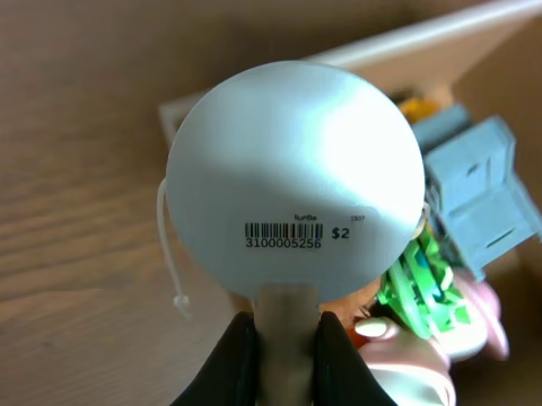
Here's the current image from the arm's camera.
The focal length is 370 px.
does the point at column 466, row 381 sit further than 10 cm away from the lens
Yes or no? yes
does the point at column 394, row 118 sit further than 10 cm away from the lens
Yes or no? no
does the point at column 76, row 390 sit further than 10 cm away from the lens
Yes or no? yes
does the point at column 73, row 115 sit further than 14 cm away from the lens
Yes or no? yes
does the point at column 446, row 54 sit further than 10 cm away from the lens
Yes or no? yes
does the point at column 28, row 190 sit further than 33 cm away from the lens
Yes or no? no
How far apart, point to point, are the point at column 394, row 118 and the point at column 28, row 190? Just about 24.7 cm.
